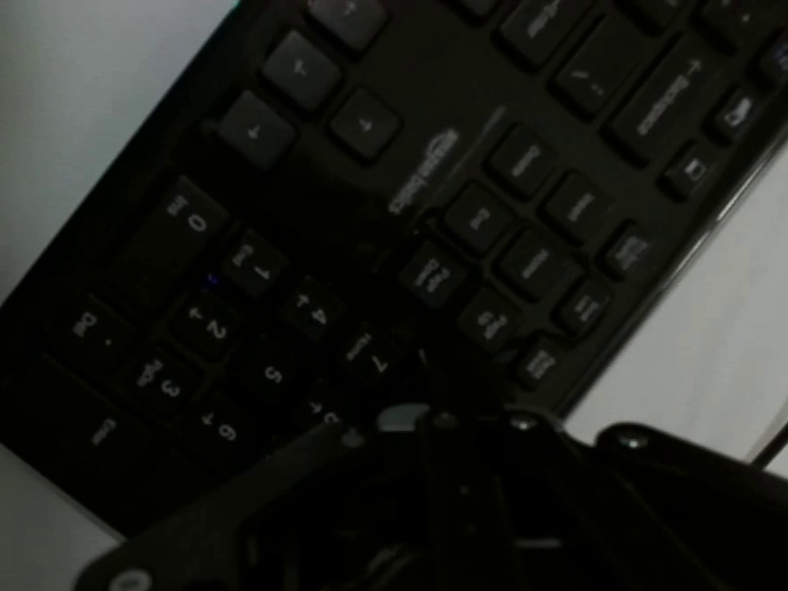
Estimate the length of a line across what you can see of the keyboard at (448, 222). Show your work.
Real size ≈ 13.4 cm
Opposite edges: (215, 33), (613, 356)
Apparent size = sqrt((613 - 215)^2 + (356 - 33)^2) = 513 px
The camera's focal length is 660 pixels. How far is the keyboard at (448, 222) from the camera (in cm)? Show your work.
Distance = focal length * real size / apparent size = 660 * 13.4 / 513 = 17.2 cm
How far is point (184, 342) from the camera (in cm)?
16.9
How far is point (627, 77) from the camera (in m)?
0.174
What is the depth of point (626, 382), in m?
0.206
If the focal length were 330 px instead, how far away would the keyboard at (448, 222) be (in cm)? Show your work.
Distance = focal length * real size / apparent size = 330 * 13.4 / 513 = 8.6 cm
